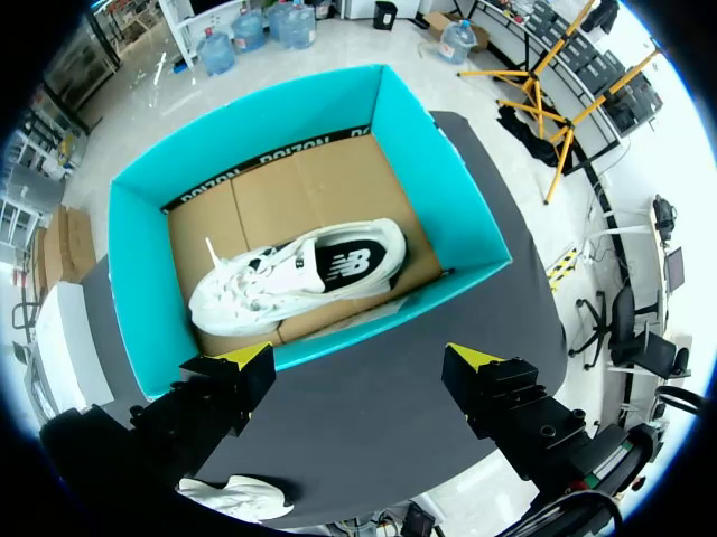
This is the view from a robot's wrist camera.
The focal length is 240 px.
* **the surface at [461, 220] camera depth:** 9.9 in.
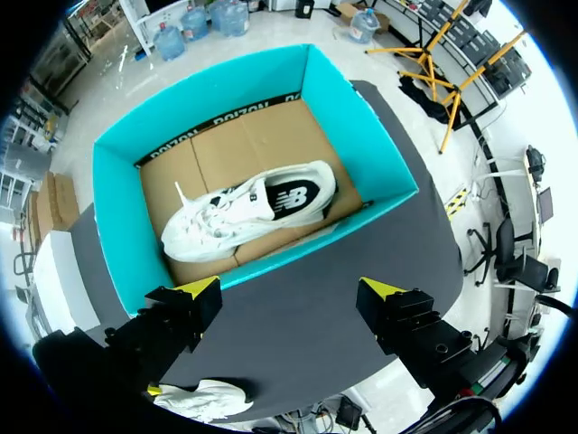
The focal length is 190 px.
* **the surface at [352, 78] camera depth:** 52.3 in.
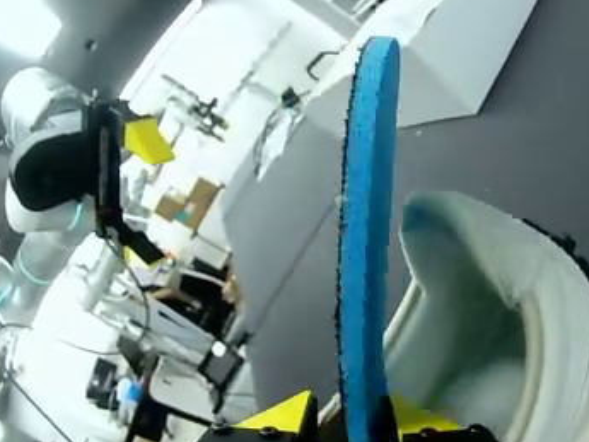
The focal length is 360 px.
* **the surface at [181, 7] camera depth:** 167.9 in.
